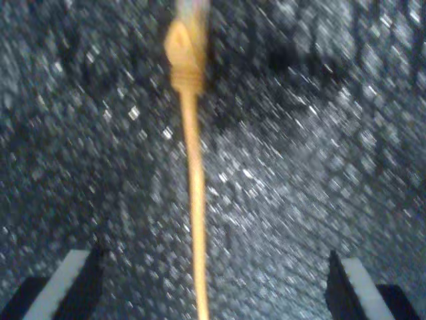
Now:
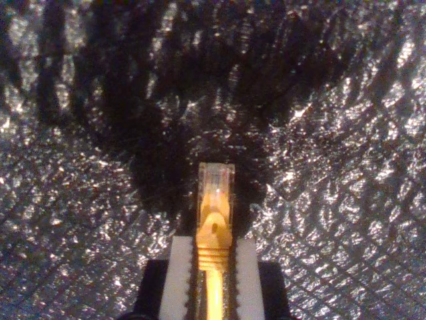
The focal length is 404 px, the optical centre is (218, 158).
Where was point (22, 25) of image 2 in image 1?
out of view
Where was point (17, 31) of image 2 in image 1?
out of view
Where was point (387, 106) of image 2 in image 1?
out of view
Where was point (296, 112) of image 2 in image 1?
out of view
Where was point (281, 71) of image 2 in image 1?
out of view
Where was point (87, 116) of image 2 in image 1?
out of view
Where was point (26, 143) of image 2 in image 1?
out of view
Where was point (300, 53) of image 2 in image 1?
out of view
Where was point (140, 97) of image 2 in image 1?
out of view
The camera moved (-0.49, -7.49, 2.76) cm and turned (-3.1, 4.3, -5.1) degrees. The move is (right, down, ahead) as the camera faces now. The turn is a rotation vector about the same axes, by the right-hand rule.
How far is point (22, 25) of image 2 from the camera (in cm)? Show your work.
Match in image 1: out of view, so can't triangulate
Depth by eye: about 10.7 cm
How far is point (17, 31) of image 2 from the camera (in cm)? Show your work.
Match in image 1: out of view, so can't triangulate
Depth by eye: about 10.8 cm
